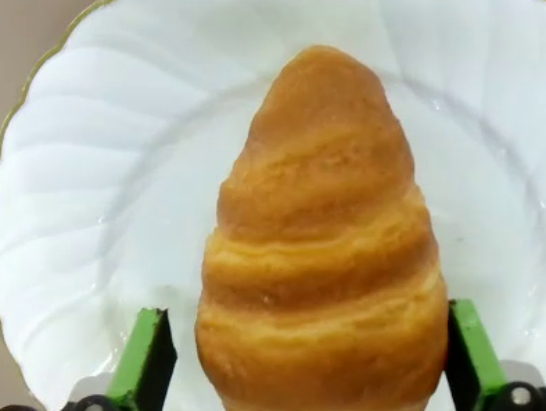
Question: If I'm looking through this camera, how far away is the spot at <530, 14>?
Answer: The spot at <530, 14> sits about 11.5 centimeters away.

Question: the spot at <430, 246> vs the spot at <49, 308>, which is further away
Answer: That would be the spot at <49, 308>.

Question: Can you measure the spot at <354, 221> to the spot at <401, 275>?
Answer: Around 1.7 centimeters.

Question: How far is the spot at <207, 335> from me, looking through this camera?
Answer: 12.4 centimeters.

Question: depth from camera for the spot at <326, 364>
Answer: Looks like 11.0 centimeters.

